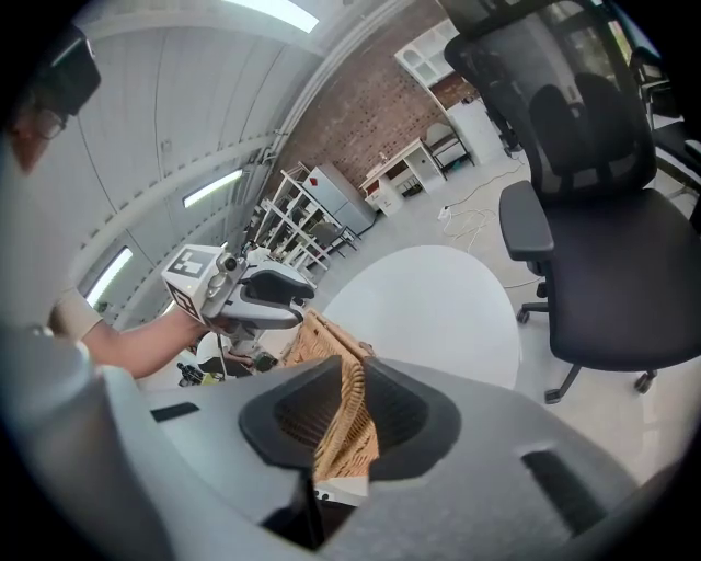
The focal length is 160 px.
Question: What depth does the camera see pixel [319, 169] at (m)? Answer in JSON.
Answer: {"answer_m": 2.66}

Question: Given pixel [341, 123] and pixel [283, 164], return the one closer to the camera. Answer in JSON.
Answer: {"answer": "pixel [341, 123]"}

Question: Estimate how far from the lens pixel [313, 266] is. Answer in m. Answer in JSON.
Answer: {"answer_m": 4.73}

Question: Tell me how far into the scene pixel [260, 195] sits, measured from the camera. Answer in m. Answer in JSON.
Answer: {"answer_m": 4.21}

